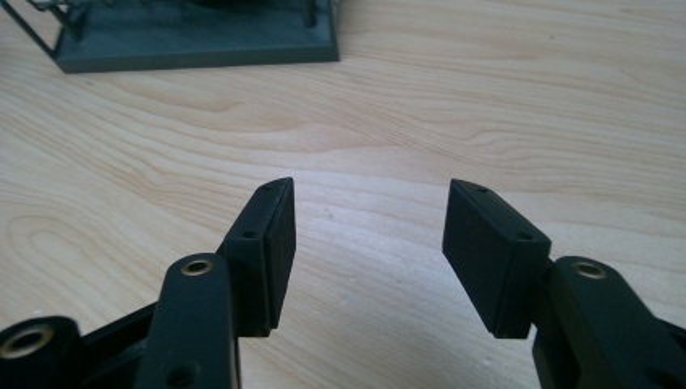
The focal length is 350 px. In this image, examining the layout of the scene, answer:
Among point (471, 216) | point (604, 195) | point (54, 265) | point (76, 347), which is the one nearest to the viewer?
point (76, 347)

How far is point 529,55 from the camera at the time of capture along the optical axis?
21.8cm

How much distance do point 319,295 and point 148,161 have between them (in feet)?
0.46

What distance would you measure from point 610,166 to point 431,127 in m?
0.09

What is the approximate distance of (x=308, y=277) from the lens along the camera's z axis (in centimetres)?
15.8

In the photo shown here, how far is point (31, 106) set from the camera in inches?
10.40

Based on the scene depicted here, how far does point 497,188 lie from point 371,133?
0.239 feet

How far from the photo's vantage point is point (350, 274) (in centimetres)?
15.6

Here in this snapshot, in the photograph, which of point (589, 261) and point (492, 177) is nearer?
point (589, 261)

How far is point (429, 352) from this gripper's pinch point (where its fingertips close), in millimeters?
64

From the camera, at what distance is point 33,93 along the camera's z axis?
0.27 m

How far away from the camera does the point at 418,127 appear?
7.79 inches

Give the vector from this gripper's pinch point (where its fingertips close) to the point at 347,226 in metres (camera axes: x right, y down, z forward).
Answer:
(-0.007, 0.009, 0.057)

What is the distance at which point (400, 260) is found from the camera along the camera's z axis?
0.16m

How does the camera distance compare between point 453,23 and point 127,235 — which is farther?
point 453,23

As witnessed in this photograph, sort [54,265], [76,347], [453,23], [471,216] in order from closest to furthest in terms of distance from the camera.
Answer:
1. [76,347]
2. [471,216]
3. [54,265]
4. [453,23]

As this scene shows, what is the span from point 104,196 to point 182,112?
0.07 metres

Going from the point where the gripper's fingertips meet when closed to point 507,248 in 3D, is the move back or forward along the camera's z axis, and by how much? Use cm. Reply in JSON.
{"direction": "back", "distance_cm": 3.9}

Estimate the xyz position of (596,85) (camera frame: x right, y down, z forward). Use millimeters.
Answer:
(144, -62, 198)

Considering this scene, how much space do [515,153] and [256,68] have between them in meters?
0.18

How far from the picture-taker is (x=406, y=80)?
0.724 feet

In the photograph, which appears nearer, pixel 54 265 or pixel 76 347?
pixel 76 347

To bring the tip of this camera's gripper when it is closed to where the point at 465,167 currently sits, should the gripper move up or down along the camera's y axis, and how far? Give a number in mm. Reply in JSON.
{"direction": "up", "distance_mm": 20}

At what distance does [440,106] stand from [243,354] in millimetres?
164

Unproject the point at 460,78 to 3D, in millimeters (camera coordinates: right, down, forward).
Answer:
(72, -71, 215)

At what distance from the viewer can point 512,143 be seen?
7.20 inches

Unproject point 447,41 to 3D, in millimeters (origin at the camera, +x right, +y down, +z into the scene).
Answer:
(71, -103, 237)
